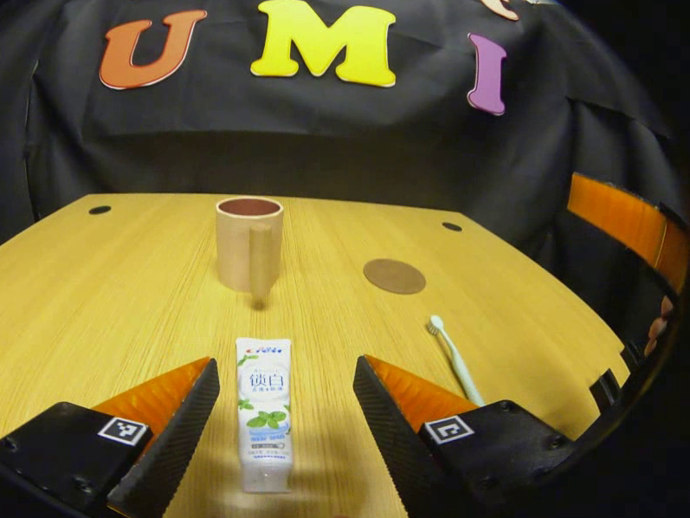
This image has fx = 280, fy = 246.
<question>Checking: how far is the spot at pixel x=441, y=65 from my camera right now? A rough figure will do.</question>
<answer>528 mm</answer>
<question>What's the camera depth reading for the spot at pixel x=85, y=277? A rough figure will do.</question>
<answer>239 mm</answer>
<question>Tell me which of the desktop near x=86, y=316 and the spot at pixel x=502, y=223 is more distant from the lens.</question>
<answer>The spot at pixel x=502, y=223</answer>
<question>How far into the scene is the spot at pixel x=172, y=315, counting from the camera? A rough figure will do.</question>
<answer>236 mm</answer>
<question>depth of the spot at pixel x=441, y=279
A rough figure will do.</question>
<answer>407 mm</answer>
